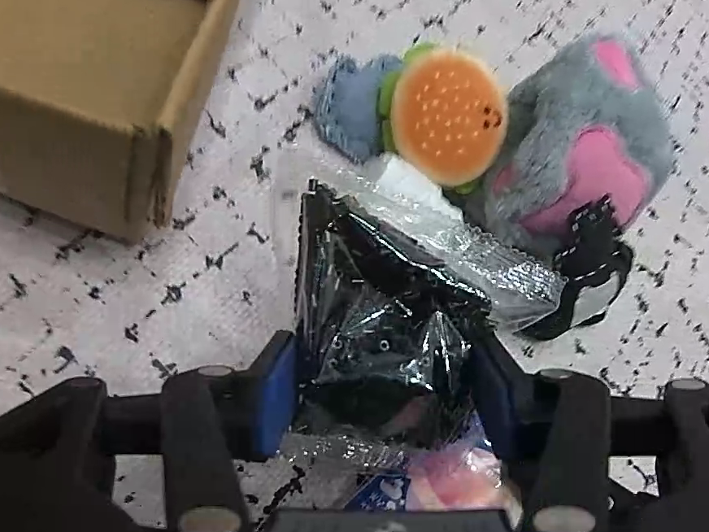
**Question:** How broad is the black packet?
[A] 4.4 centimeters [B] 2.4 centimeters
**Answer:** A

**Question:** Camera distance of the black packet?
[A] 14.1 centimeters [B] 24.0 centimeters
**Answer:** A

